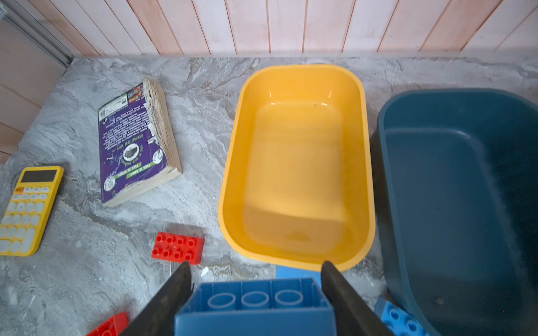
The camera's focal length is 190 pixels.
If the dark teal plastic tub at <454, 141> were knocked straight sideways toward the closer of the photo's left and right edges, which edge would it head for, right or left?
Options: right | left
right
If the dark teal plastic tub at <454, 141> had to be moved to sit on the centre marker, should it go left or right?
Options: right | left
left
